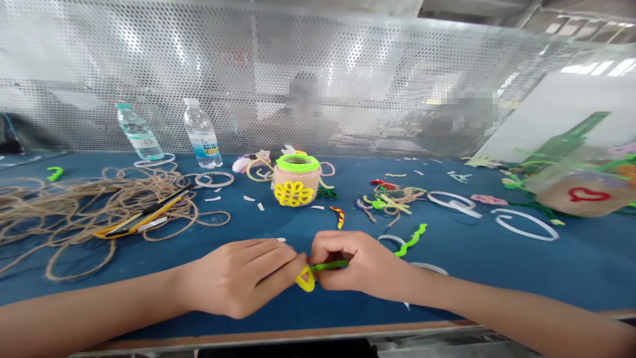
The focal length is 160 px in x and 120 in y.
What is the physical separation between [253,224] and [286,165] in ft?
0.486

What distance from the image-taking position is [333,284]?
14.8 cm

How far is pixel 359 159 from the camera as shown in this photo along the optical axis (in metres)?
0.691

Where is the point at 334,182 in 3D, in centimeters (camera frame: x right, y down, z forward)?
(4.3, 1.1, 46.2)

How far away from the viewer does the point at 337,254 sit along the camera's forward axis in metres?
0.200

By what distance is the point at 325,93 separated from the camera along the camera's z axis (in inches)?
42.97

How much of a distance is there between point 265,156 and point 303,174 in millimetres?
319

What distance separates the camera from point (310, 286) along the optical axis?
0.141 metres

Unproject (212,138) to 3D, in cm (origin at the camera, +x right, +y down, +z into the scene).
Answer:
(-29.5, -15.1, 41.5)

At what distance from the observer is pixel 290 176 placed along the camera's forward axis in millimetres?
271

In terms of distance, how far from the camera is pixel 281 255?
140 mm

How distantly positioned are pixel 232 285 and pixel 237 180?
0.345 metres

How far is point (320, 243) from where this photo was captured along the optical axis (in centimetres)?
17.4

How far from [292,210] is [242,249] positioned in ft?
0.600

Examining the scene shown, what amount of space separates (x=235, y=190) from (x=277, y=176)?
14.8cm

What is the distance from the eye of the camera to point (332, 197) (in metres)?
0.379

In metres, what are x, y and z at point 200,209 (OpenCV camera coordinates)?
(-0.228, 0.078, 0.284)

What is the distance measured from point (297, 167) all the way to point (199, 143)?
0.326m
